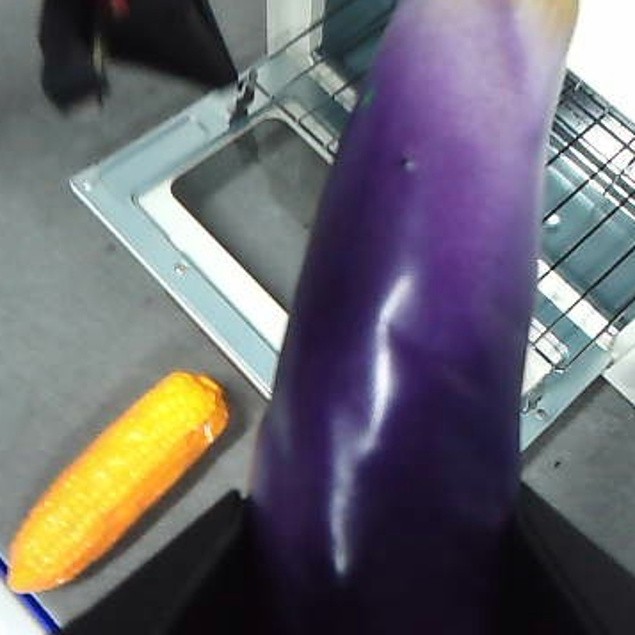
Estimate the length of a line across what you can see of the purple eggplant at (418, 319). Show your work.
Physical span ≈ 3.1 cm
Edge pixels: (293, 308), (527, 330)
Span in the image = √((527 - 293)² + (330 - 308)²) = 235 px
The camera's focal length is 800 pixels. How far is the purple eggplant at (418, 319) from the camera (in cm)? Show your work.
Depth = focal length × physical span / span in the image = 800 × 3.1 / 235 = 10.6 cm
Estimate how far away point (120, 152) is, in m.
0.51
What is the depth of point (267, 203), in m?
0.52
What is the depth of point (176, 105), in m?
0.54
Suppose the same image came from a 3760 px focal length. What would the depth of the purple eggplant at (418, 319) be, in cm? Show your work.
Depth = focal length × physical span / span in the image = 3760 × 3.1 / 235 = 49.6 cm
